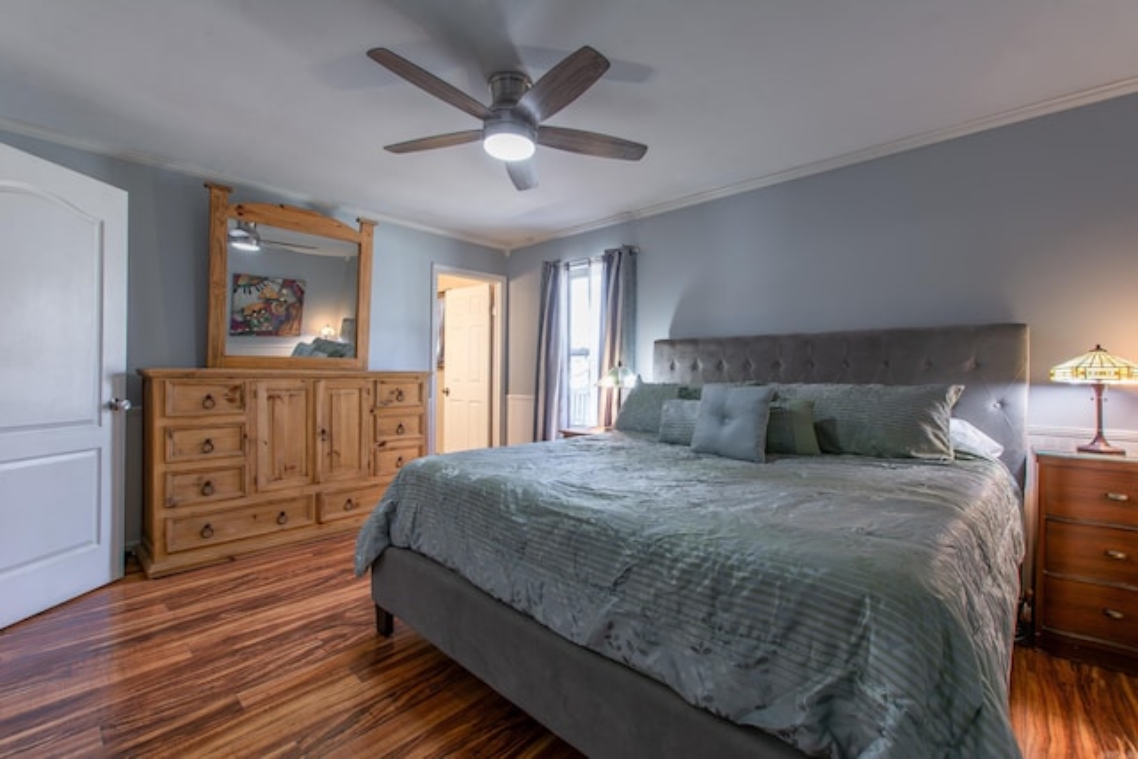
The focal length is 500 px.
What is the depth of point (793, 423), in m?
2.430
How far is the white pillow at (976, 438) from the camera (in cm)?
239.3
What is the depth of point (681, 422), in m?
2.779
